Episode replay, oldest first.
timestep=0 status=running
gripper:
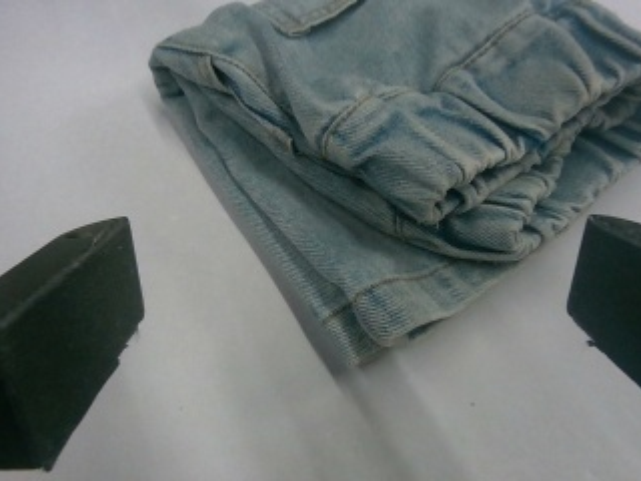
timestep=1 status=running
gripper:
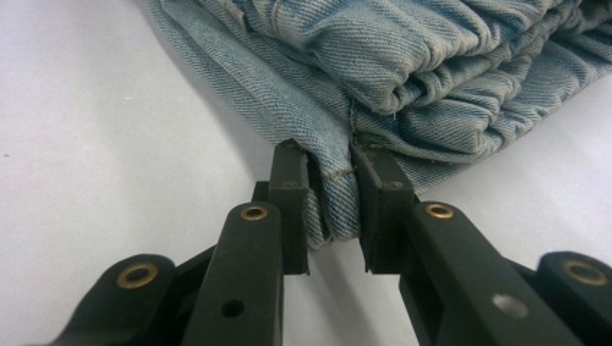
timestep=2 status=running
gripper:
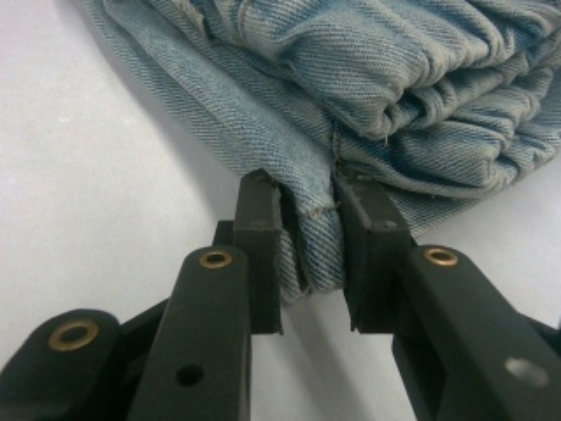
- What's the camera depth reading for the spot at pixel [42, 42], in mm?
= 139
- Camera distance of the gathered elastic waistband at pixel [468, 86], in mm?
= 99
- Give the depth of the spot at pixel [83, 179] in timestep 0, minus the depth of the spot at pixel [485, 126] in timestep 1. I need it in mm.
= 87
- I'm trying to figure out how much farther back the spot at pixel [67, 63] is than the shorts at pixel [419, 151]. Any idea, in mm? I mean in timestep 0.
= 88
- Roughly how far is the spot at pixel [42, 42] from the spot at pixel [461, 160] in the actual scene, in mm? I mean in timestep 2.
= 148
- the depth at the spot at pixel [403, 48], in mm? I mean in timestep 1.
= 79
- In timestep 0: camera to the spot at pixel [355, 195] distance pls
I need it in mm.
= 163
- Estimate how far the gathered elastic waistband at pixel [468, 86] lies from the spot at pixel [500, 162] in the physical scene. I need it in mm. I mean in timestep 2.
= 22
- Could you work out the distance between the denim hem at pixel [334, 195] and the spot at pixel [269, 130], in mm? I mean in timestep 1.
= 34
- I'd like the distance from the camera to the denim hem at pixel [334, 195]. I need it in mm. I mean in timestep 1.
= 84
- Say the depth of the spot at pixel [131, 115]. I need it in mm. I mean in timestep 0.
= 204
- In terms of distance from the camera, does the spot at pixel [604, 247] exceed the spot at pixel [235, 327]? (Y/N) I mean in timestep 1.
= Y
